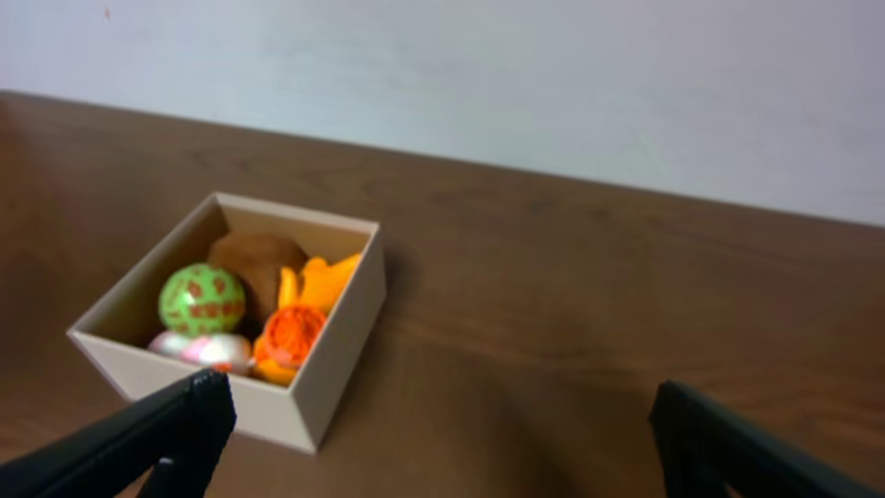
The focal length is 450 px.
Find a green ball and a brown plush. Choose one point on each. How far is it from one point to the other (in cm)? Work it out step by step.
Green ball: at (201, 296), depth ≈ 36.9 cm
Brown plush: at (250, 255), depth ≈ 42.6 cm
Offset in the image plane ≈ 3.8 cm
Depth offset = 42.6 - 36.9 = 5.7 cm
Total distance = √(offset in the image plane² + depth offset²) = √(3.8² + 5.7²) = 6.9 cm
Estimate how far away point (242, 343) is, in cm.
37.8
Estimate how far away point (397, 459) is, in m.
0.37
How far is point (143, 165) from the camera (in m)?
0.68
